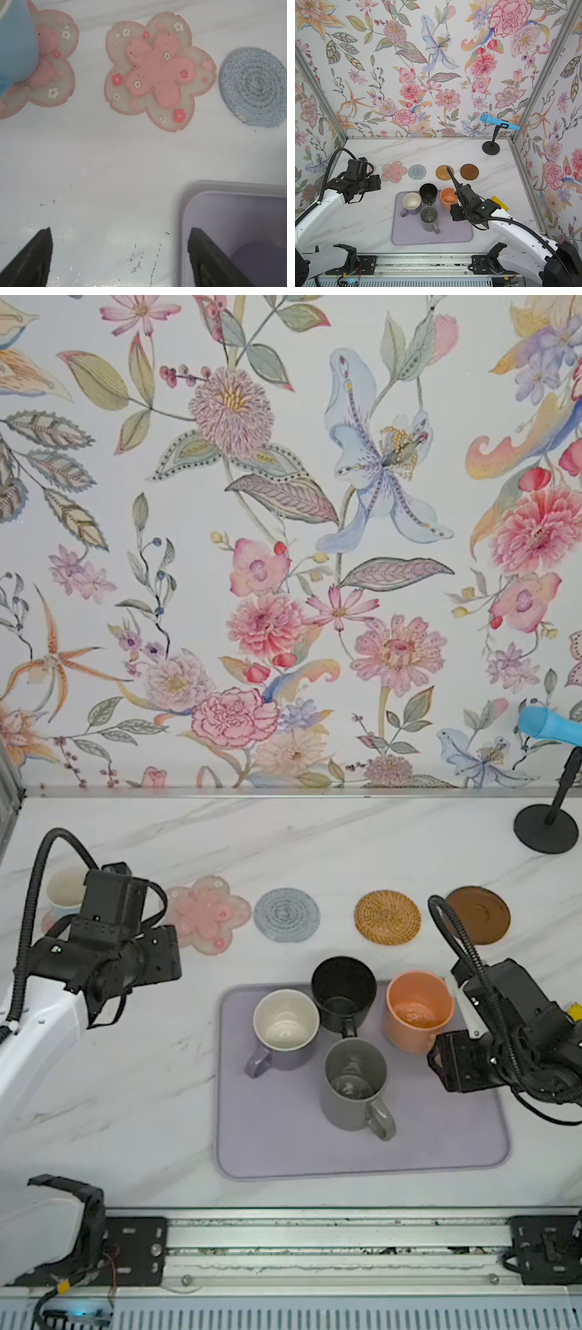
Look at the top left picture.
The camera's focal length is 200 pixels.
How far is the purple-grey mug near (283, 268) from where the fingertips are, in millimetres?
Approximately 182 mm
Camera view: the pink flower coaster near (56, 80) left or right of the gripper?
Left
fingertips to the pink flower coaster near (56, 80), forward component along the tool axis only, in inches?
Approximately 7.1 in
